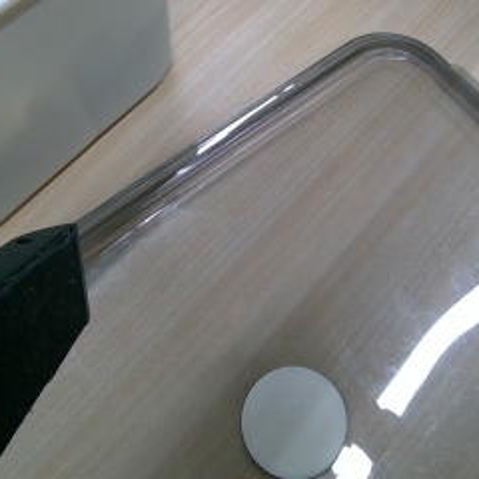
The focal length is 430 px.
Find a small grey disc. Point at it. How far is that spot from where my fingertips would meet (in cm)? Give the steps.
Where the fingertips would meet: at (306, 264), depth ≈ 11.2 cm
Small grey disc: at (294, 412), depth ≈ 14.1 cm
Forward = object depth - fingertip depth = 14.1 - 11.2 = 2.9 cm
Right of the fingertips ≈ -0.1 cm
Down from the fingertips ≈ 5.0 cm
Straight-line distance = sqrt(forward^2 + right^2 + down^2) = sqrt(2.9^2 + (-0.1)^2 + 5.0^2) = 5.8 cm
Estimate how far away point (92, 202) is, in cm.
16.6
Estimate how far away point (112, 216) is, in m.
0.164
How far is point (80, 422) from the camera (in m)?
0.141
